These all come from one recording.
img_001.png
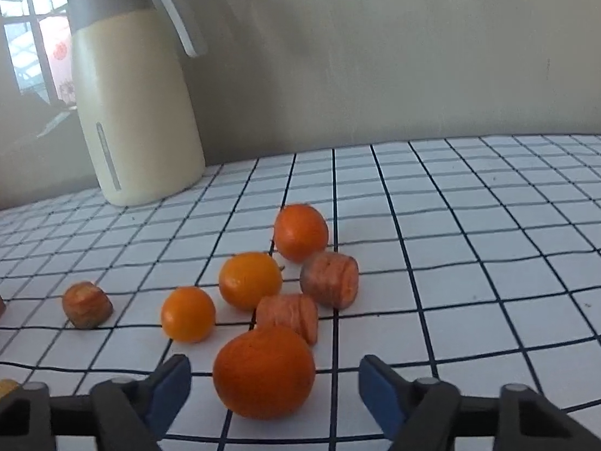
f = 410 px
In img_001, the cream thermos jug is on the left.
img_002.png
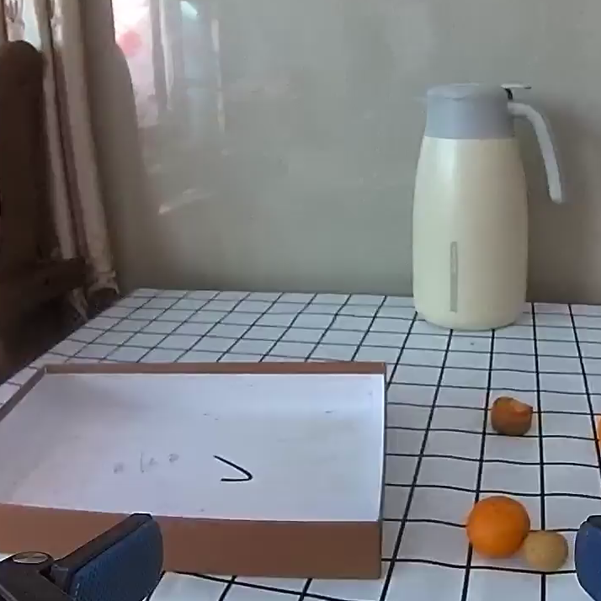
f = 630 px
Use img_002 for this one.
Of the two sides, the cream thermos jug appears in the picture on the right.
